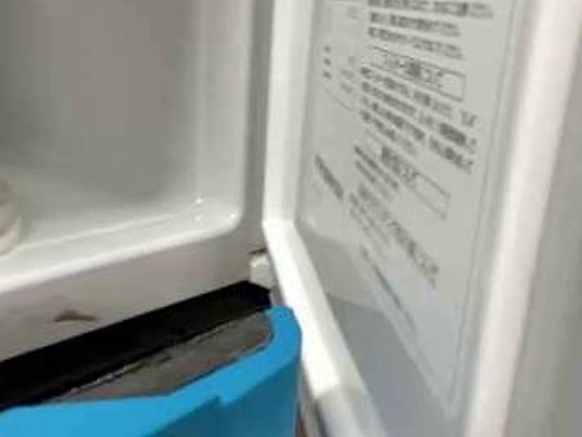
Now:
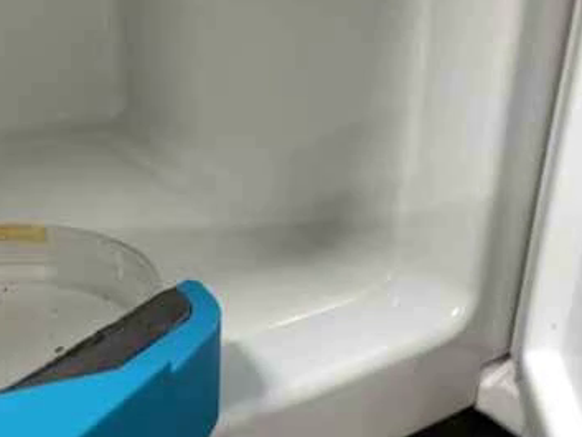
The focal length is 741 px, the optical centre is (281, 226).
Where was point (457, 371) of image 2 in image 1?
[236, 256]
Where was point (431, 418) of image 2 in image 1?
[221, 282]
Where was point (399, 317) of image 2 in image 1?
[199, 223]
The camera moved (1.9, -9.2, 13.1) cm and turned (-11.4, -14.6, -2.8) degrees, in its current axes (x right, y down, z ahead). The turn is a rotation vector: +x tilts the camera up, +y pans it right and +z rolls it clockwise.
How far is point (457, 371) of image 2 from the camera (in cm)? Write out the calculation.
Same point in image 1: (236, 256)
Lens distortion: small
Corrected for the turn = (236, 256) rotated by (11.4, 14.6, 2.8) degrees = (430, 108)
Shift in y = 108 - 371 = -263 px
Pixels from centre = 108 - 226 = -118 px
Depth = (focal length × move down - pixels from centre × move ahead) / shift = (741 × (-9.2) - (-118) × 13.1) / (-263) = (-6817.2 - (-1545.8)) / (-263) = -5271.4 / (-263) = 20.0 cm
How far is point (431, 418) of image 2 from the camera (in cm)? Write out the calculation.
Same point in image 1: (221, 282)
Lens distortion: small
Corrected for the turn = (221, 282) rotated by (11.4, 14.6, 2.8) degrees = (413, 135)
Shift in y = 135 - 418 = -283 px
Pixels from centre = 135 - 226 = -91 px
Depth = (focal length × move down - pixels from centre × move ahead) / shift = (741 × (-9.2) - (-91) × 13.1) / (-283) = (-6817.2 - (-1192.1)) / (-283) = -5625.1 / (-283) = 19.9 cm
